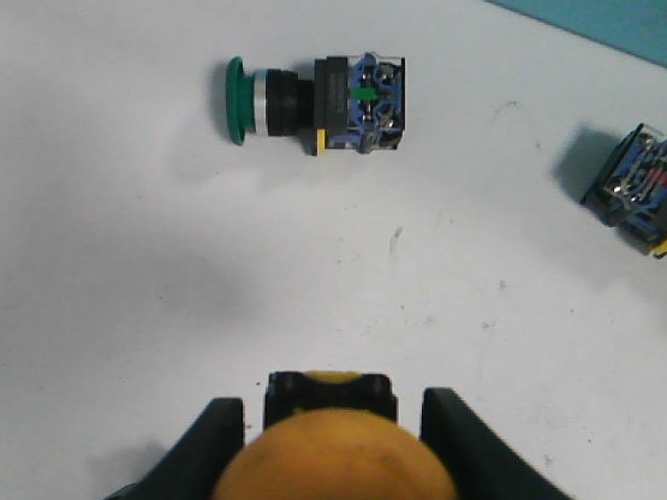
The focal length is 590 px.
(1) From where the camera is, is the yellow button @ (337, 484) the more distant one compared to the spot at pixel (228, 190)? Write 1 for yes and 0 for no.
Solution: 0
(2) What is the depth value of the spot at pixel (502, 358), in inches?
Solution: 10.2 inches
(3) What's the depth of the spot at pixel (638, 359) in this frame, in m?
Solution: 0.256 metres
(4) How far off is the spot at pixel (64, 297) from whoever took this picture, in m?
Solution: 0.272 metres
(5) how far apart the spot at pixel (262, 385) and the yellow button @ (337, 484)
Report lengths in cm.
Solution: 19.3 centimetres
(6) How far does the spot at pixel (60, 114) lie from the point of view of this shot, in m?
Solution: 0.281 metres
